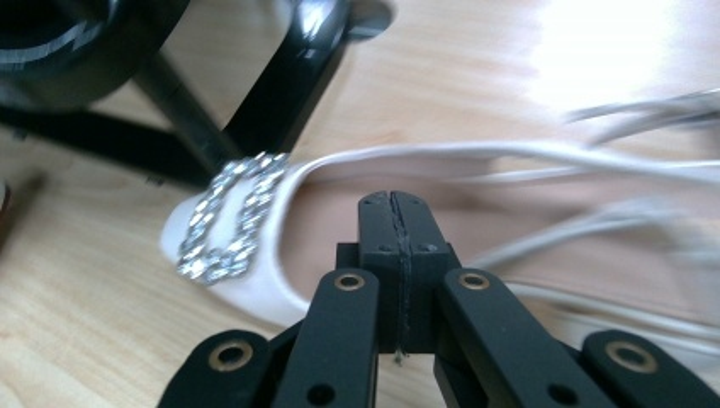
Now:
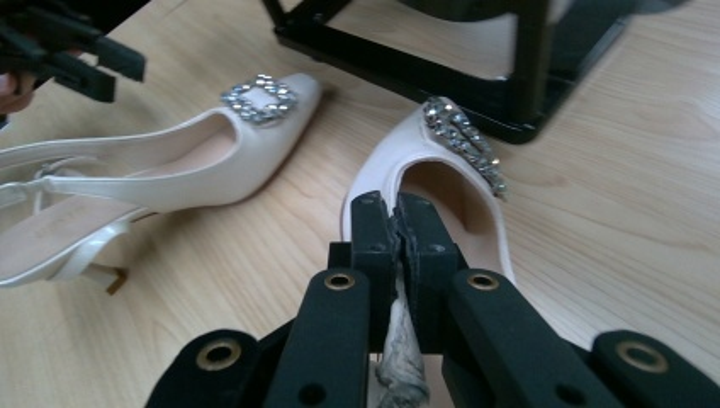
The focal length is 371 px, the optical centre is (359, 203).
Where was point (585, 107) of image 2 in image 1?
[310, 151]
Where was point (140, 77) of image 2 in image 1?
out of view
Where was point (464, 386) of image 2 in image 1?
on the gripper
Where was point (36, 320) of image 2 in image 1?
out of view
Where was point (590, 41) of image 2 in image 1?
[304, 78]
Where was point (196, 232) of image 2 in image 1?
out of view
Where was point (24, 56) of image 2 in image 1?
out of view
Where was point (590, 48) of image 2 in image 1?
[304, 86]
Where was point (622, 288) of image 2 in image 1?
hidden
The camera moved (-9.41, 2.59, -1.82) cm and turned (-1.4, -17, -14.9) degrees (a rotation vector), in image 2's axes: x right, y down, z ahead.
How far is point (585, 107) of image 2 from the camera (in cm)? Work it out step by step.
In image 1: (310, 151)
Lens distortion: small
Corrected for the turn = (310, 151) rotated by (1.4, 17, 14.9) degrees = (436, 145)
Disparity in x = 436 − 585 = -149 px
Pixels from centre = 436 − 359 = 77 px
Depth = (focal length × move right − pixels from centre × move ahead) ÷ disparity = (371 × (-9.41) − 77 × (-1.82)) ÷ (-149) = (-3491.11 − (-140.14)) ÷ (-149) = -3350.97 ÷ (-149) = 22.5 cm
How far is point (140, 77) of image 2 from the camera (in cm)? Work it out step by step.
In image 1: out of view, so can't triangulate
Depth by eye ≈ 31.6 cm
